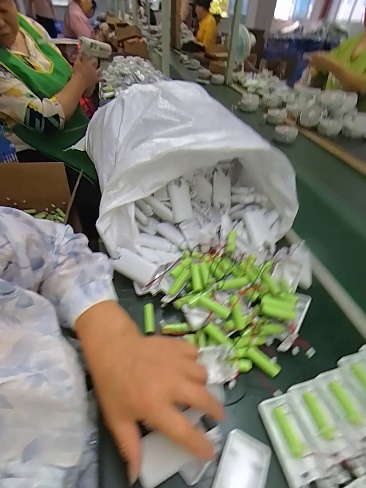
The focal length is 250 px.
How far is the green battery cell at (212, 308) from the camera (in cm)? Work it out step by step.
Endpoints: (198, 298), (229, 315)
Real size ≈ 5.3 cm
Size in the image = √((229 − 198)² + (315 − 298)²) = 35 px
Distance from the camera = focal length × real size / size in the image = 250 × 5.3 / 35 = 37.9 cm
